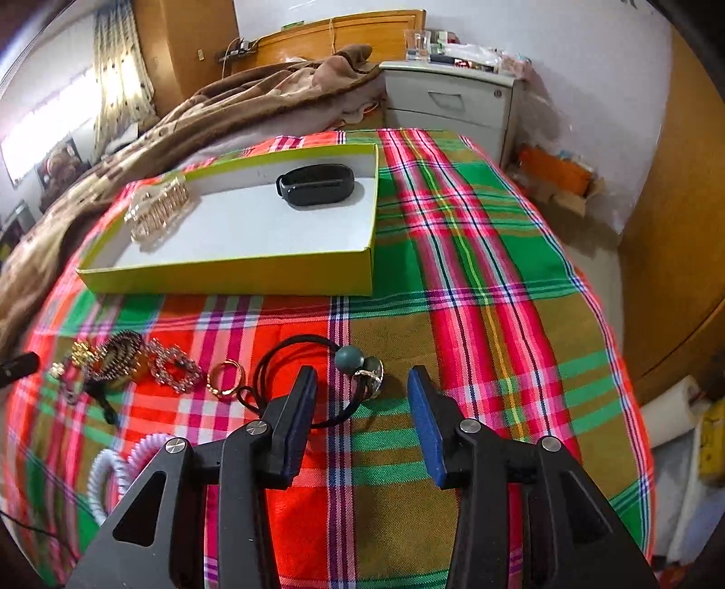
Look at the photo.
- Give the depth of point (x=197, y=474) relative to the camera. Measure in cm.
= 6.1
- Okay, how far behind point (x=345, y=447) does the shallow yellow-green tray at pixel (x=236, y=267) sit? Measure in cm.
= 3.3
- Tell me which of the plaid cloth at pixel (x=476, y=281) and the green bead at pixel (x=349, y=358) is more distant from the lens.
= plaid cloth
